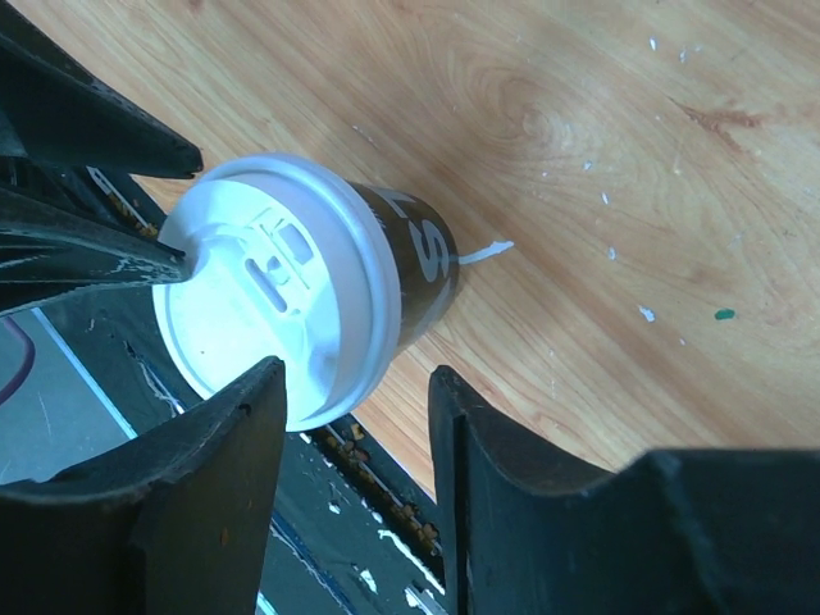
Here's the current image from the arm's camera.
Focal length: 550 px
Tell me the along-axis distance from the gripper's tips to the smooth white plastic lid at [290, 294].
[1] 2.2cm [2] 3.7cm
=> 1
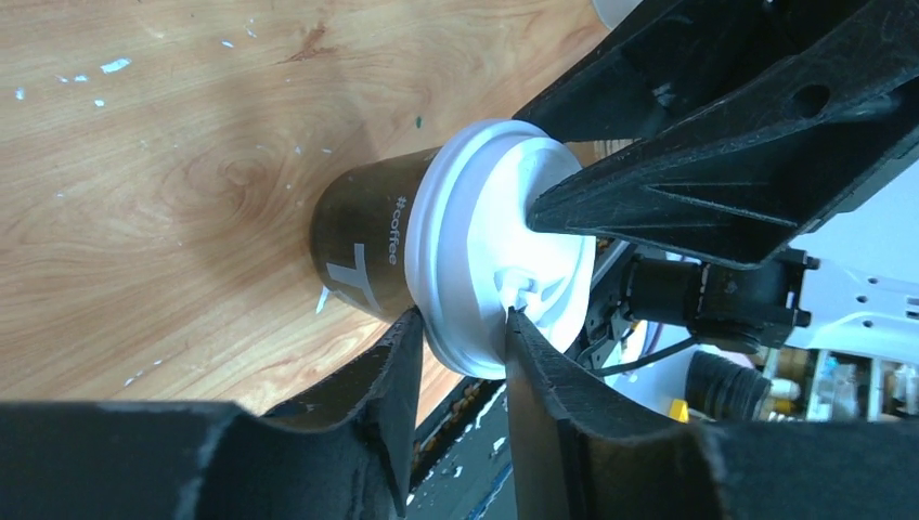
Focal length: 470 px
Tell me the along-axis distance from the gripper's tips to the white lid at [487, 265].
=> 0.7cm
